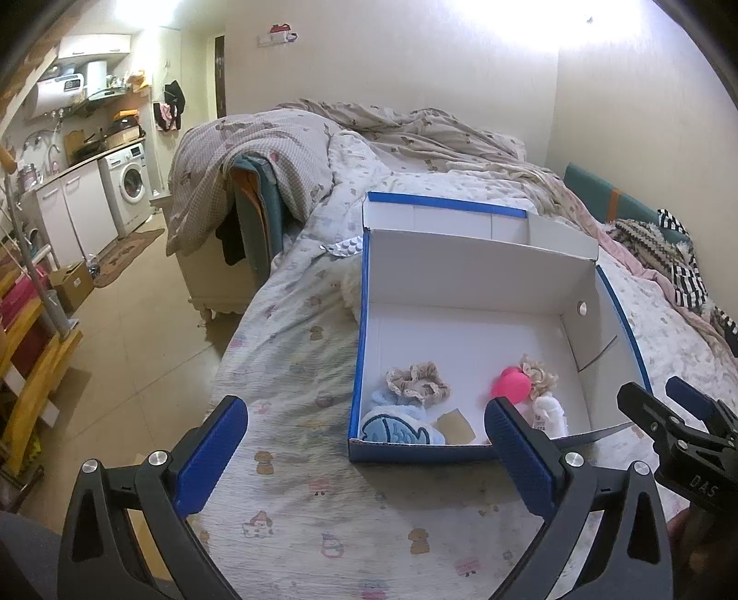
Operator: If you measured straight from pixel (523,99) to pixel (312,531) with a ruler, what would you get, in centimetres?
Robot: 214 centimetres.
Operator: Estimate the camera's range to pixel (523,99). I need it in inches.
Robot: 48 inches.
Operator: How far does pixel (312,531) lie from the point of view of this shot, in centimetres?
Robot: 21 centimetres.
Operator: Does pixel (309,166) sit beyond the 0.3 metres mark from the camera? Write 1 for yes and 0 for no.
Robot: 1
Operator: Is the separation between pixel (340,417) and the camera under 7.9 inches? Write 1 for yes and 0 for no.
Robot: 0
